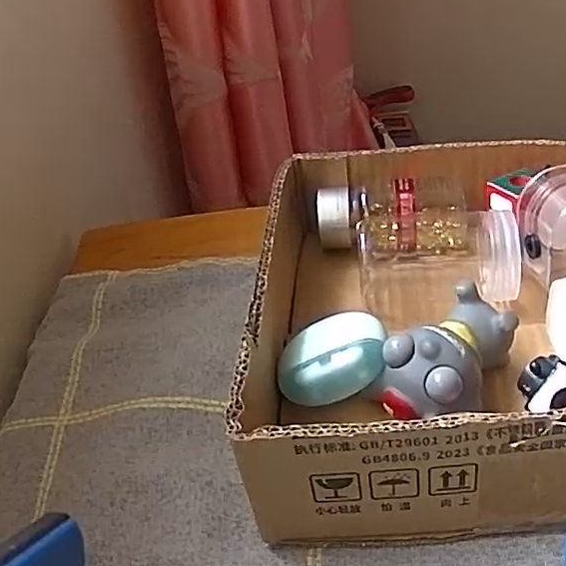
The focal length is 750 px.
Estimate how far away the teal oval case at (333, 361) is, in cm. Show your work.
Physical size: about 4.4 cm
Edges: (316, 321), (349, 398)
Size in the image = sqrt((349 - 316)^2 + (398 - 321)^2) = 84 px
Distance = focal length * physical size / size in the image = 750 * 4.4 / 84 = 39.3 cm
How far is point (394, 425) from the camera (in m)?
0.282
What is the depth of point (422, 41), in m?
1.382
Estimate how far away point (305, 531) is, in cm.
32.6
